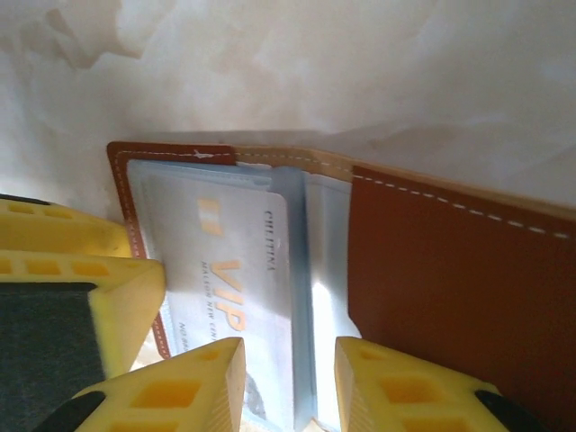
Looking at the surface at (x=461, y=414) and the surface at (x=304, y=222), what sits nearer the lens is the surface at (x=461, y=414).
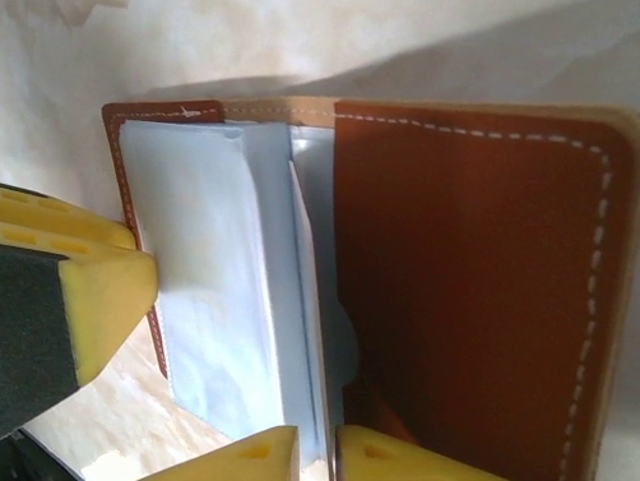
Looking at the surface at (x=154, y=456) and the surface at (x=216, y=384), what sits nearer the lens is the surface at (x=216, y=384).
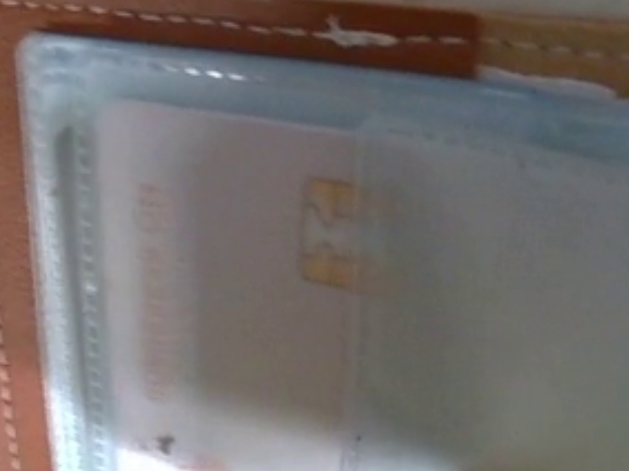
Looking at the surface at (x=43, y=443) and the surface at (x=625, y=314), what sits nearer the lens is the surface at (x=625, y=314).
